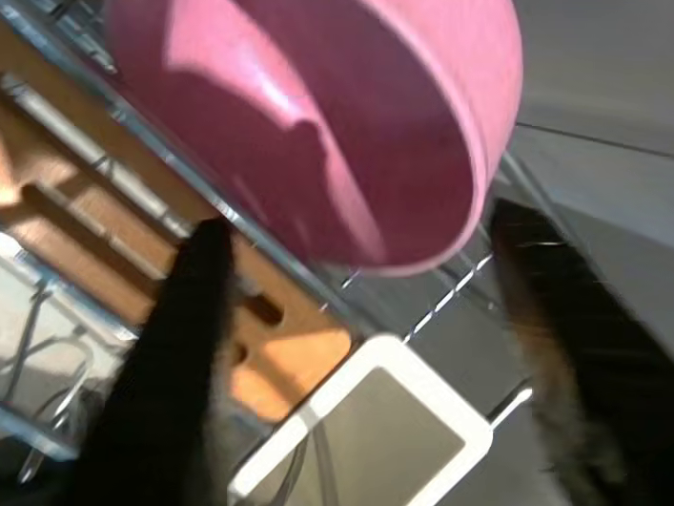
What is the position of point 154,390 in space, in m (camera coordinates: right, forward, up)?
(-0.027, 0.090, -0.020)

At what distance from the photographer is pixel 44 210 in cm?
18.4

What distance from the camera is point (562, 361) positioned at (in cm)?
9.5

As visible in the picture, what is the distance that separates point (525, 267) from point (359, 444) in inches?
6.62

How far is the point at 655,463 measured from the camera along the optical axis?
76 mm

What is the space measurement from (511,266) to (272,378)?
0.444ft

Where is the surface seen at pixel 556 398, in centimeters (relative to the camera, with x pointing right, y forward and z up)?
(3.5, 9.9, -2.3)

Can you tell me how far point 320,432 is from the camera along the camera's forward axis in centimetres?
25.3

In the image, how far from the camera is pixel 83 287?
0.193 m

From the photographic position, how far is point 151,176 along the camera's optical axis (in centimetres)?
19.1

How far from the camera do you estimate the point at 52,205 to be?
185mm

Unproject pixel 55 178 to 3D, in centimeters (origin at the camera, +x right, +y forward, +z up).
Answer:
(-8.4, 18.3, 2.2)

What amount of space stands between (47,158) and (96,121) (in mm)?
18

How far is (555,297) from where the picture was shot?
107 mm

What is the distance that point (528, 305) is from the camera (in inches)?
4.35
